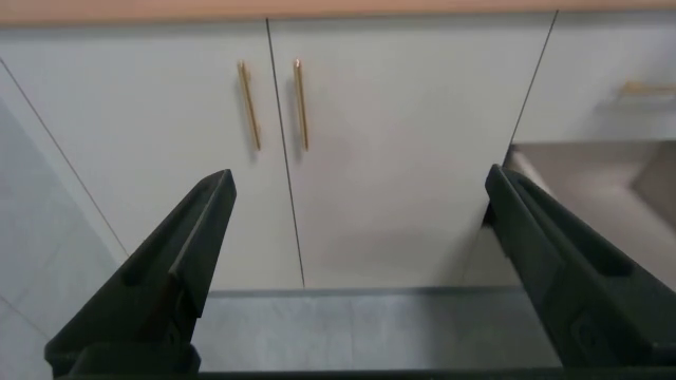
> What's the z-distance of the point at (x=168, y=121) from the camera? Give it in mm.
Roughly 551 millimetres from the viewpoint.
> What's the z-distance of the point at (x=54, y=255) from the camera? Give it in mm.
Roughly 626 millimetres from the viewpoint.
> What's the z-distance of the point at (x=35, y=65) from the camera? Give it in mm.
Roughly 492 millimetres from the viewpoint.
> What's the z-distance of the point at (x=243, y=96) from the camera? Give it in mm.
Roughly 494 millimetres from the viewpoint.
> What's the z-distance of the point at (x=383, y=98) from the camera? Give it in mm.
Roughly 532 millimetres from the viewpoint.
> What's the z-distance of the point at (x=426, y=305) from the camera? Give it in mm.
Roughly 932 millimetres from the viewpoint.
